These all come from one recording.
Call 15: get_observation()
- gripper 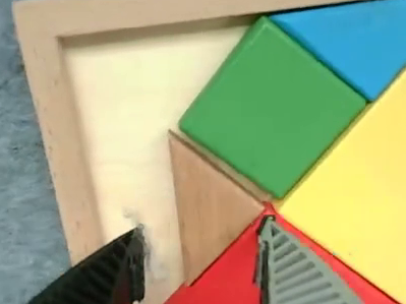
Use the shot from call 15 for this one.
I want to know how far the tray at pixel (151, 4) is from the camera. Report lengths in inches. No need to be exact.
4 in
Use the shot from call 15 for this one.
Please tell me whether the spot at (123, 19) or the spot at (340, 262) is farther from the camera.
the spot at (340, 262)
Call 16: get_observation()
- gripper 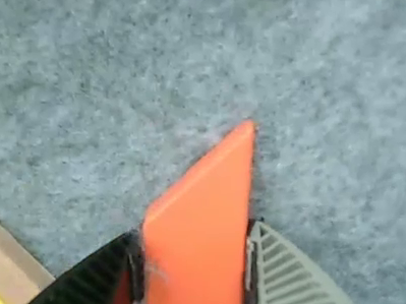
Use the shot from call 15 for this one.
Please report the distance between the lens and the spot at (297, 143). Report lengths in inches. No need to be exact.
5 in
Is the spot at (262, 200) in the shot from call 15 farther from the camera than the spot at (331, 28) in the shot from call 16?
yes
